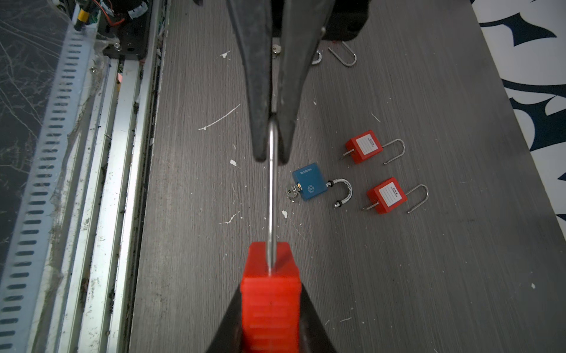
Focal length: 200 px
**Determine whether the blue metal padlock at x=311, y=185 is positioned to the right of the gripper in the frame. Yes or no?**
yes

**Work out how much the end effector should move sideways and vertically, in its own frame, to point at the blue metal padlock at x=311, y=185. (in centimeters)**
6.4 cm right; 5.5 cm down

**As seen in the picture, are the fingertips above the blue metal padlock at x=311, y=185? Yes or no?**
no

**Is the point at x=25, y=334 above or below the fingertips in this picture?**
below

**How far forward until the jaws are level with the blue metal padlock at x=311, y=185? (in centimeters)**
19.6 cm

